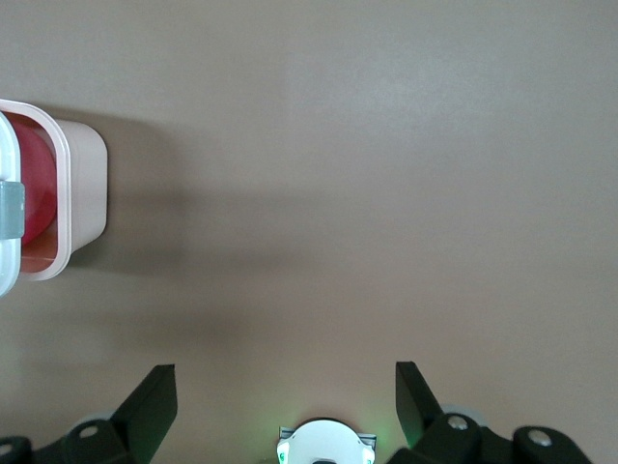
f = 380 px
<question>Kindly provide the distance between the spot at pixel (369, 295) and the spot at pixel (165, 54).
A: 50.3 cm
B: 26.1 cm</question>
<answer>A</answer>
<question>Along the viewing direction, how far away is the spot at pixel (548, 162)?
A: 56.9 cm
B: 30.7 cm
C: 16.6 cm</question>
<answer>A</answer>
<question>Of the two, the spot at pixel (352, 421) and the spot at pixel (165, 54), which is closest to the camera?
A: the spot at pixel (165, 54)
B: the spot at pixel (352, 421)</question>
<answer>A</answer>
<question>Estimate the camera's range to the spot at pixel (369, 295).
A: 127.1 cm
B: 64.3 cm
C: 178.7 cm
D: 90.4 cm</question>
<answer>B</answer>
<question>From where this photo was taken, how far away is the spot at pixel (191, 185)?
A: 131.9 cm
B: 61.5 cm</question>
<answer>B</answer>
<question>Find the distance between the spot at pixel (158, 256) and the spot at pixel (191, 185).
A: 28.0 cm
B: 7.3 cm
C: 3.8 cm
D: 14.3 cm</question>
<answer>D</answer>
<question>Give an estimate of the distance between the spot at pixel (531, 375) and the spot at pixel (548, 162).
A: 37.4 cm
B: 80.2 cm</question>
<answer>A</answer>
